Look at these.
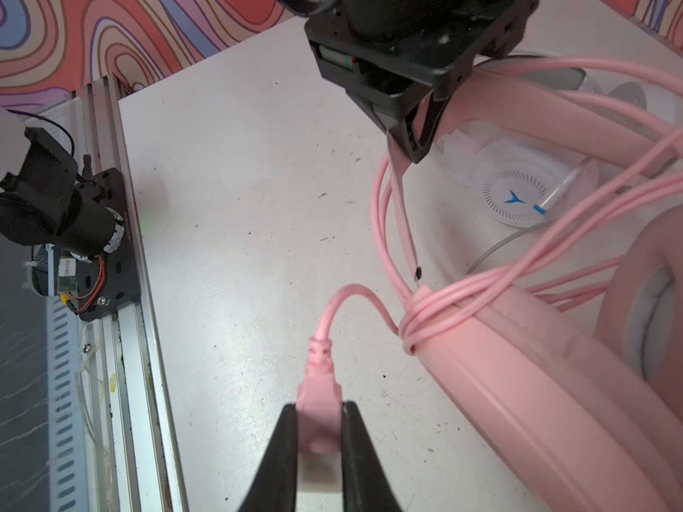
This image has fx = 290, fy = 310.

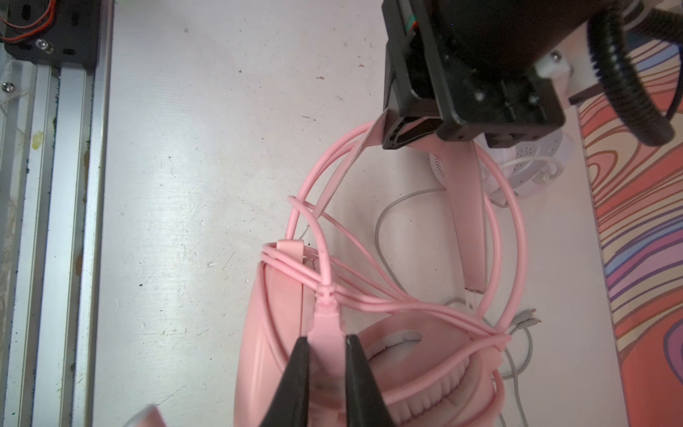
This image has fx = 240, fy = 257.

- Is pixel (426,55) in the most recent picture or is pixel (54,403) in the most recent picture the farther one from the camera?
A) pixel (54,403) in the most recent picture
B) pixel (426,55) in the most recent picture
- A
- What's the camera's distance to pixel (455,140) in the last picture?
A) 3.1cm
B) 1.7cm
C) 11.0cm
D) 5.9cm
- C
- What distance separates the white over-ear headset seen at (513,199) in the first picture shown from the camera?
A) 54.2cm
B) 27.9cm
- B
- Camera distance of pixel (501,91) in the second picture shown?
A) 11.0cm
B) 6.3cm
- A
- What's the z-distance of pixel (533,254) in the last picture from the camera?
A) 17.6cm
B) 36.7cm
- B
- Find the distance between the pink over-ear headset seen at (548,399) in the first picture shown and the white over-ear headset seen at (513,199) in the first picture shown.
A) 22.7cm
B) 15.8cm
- A
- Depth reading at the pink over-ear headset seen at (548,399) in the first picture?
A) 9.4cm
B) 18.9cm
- A
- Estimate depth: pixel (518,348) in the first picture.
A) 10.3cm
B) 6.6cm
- A
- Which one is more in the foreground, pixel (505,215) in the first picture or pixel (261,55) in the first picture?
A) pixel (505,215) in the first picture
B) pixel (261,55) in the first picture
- A
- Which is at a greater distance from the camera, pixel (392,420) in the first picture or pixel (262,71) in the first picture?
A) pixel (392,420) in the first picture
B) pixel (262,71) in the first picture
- B
